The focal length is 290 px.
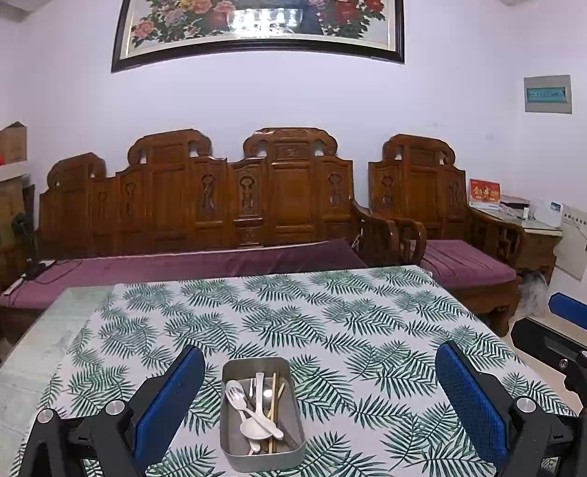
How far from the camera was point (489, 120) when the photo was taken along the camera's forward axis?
1.607 metres

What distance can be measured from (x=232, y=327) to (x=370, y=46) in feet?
5.596

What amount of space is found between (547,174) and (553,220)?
35.1 cm

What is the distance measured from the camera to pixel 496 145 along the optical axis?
1.652 meters

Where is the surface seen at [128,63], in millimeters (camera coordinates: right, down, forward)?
(-1040, -1098, 1325)

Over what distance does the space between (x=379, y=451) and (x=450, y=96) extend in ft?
6.590

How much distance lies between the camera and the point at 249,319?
28.28 inches

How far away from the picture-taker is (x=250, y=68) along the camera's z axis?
4.740 feet

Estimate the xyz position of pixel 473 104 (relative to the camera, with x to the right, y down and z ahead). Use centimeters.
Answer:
(122.1, -98.7, 157.5)

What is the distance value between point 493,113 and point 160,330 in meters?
2.336

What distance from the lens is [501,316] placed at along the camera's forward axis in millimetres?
1234

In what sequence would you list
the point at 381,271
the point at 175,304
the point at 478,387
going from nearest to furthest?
the point at 478,387
the point at 175,304
the point at 381,271

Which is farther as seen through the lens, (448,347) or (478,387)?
(448,347)

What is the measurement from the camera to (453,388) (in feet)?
0.283

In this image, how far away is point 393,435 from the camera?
36.5cm

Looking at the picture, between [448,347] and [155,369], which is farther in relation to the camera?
[155,369]

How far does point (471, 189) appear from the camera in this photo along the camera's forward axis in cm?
167.9

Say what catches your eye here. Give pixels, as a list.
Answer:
- metal tray (261,453)
